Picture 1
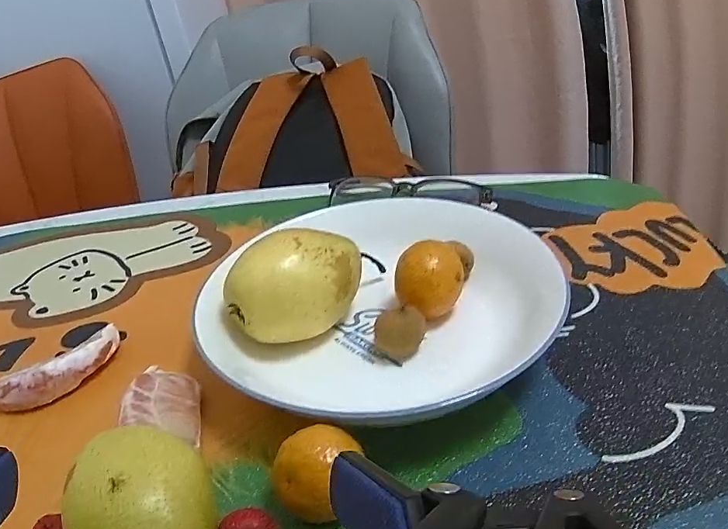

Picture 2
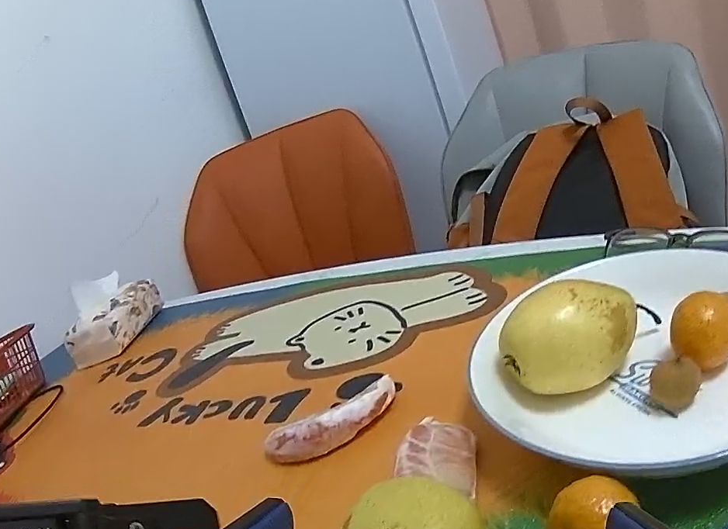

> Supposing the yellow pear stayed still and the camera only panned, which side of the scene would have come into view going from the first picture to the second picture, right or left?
left
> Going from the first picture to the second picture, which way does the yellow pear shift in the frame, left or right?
right
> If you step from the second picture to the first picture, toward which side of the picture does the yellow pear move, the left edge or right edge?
left edge
